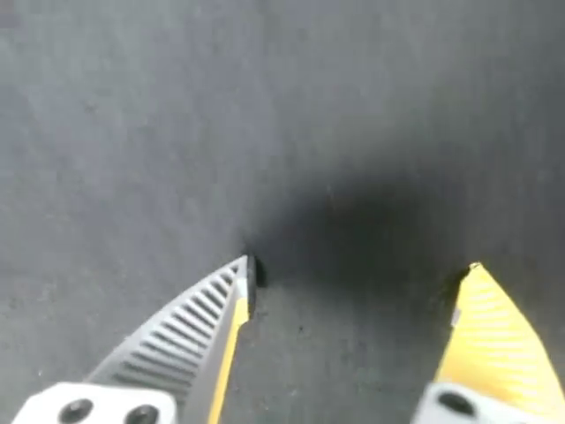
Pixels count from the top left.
The camera is separated from the point at (x=494, y=225) by twelve centimetres.
The 3D distance between the point at (x=403, y=305) and the point at (x=494, y=225) comes to four centimetres.
Looking at the point at (x=403, y=305) and the point at (x=299, y=37), the camera sits closer to the point at (x=299, y=37).
As the crow flies, the point at (x=101, y=222) to the point at (x=299, y=37) is nine centimetres.
The point at (x=159, y=253) sits fourteen centimetres from the camera.
The distance of the point at (x=502, y=268) from the point at (x=159, y=253) is about eleven centimetres.
The distance between the lens and the point at (x=101, y=222) is fourteen centimetres.
